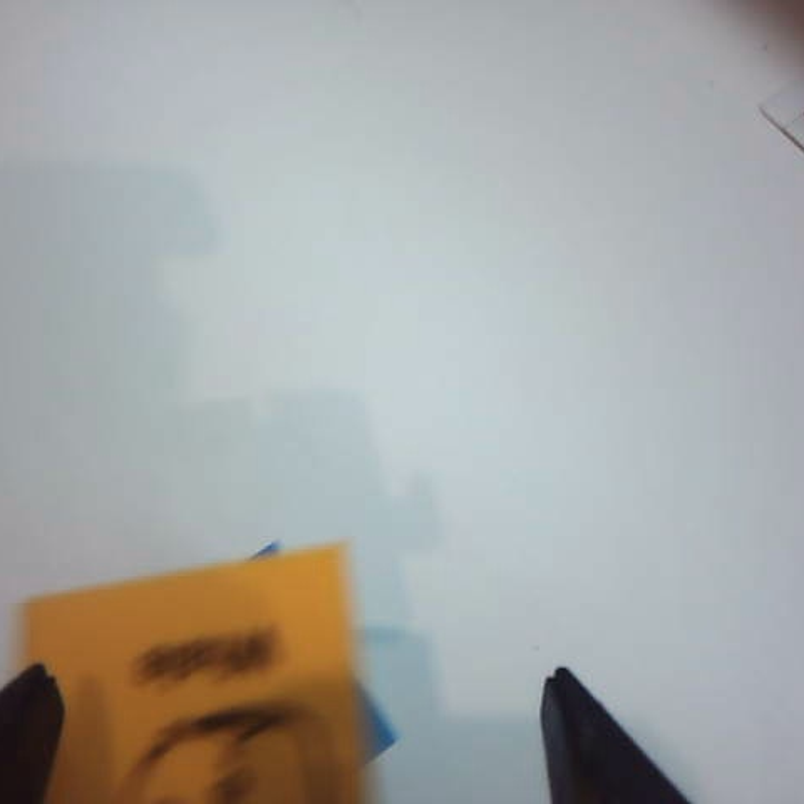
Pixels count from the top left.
Q: Which way, and how far, should the hand shift sideways to be centered on the orange block at pixel (206, 679) (centimetres)? Use signs: + is right.
A: -1.7
Q: Forward distance along the tool axis, fingertips to the orange block at pixel (206, 679) (centimetres)?
A: 1.4
